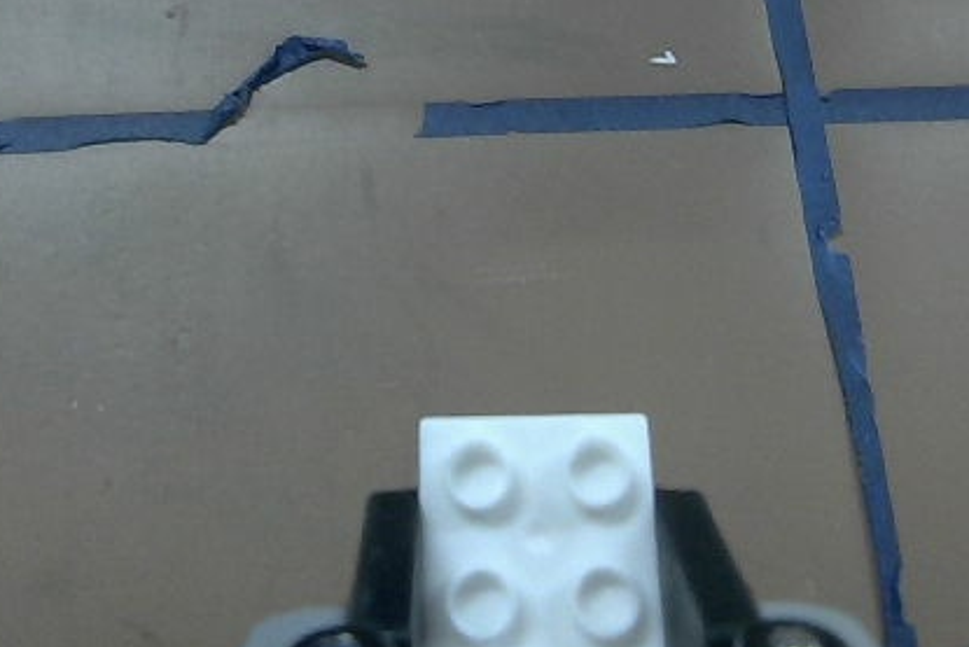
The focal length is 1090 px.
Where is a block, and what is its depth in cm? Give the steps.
Position in the image: (535, 505)
Edge pixels: (421, 541), (654, 541)
Size in pixels = 654 - 421 = 233 px
Real size ≈ 3.1 cm
Distance from the camera = focal length · real size / size in pixels = 1090 · 3.1 / 233 = 14.5 cm
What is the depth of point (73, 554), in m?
0.26
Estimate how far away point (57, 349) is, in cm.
27.2
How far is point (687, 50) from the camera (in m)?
0.30
